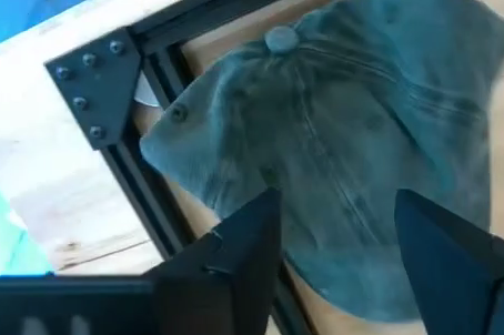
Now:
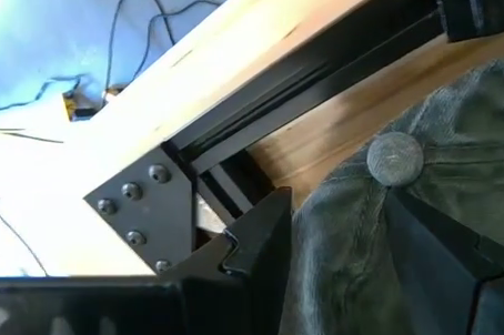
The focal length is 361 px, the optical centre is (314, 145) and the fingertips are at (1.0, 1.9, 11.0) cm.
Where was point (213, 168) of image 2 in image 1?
[159, 51]
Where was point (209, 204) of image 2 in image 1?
[148, 80]
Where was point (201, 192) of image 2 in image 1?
[145, 69]
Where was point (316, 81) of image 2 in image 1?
out of view
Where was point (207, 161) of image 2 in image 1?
[154, 45]
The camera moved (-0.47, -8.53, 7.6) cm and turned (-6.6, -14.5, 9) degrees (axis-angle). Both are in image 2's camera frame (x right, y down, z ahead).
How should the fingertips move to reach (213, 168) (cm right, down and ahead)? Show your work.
In image 1: (159, 51)
Lens distortion: small
Corrected for the turn = (159, 51) rotated by (6.6, 14.5, -9) degrees = (240, 32)
Parallax in y = 32 - 168 = -136 px
Pixels from centre = 32 - 145 = -113 px
Depth = (focal length * move down - pixels from centre * move ahead) / parallax = (361 * (-8.53) - (-113) * 7.6) / (-136) = (-3079.33 - (-858.8)) / (-136) = -2220.53 / (-136) = 16.3 cm
Right of the camera = (x - centre x) * depth / focal length = (213 - 314) * 16.3 / 361 = -4.6 cm
Down from the camera = (y - centre y) * depth / focal length = (168 - 145) * 16.3 / 361 = 1.0 cm
Offset = (right, down, depth) - fingertips = (-4.6, 1.0, 16.3) - (1.0, 1.9, 11.0) = (-5.6, -0.9, 5.3) cm
Between the fingers? no
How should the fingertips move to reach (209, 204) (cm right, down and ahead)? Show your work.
In image 1: (148, 80)
Lens distortion: small
Corrected for the turn = (148, 80) rotated by (6.6, 14.5, -9) degrees = (236, 62)
Parallax in y = 62 - 204 = -142 px
Pixels from centre = 62 - 145 = -83 px
Depth = (focal length * move down - pixels from centre * move ahead) / parallax = (361 * (-8.53) - (-83) * 7.6) / (-142) = (-3079.33 - (-630.8)) / (-142) = -2448.53 / (-142) = 17.2 cm
Right of the camera = (x - centre x) * depth / focal length = (209 - 314) * 17.2 / 361 = -5.0 cm
Down from the camera = (y - centre y) * depth / focal length = (204 - 145) * 17.2 / 361 = 2.8 cm
Offset = (right, down, depth) - fingertips = (-5.0, 2.8, 17.2) - (1.0, 1.9, 11.0) = (-6.0, 0.9, 6.2) cm
Between the fingers? no
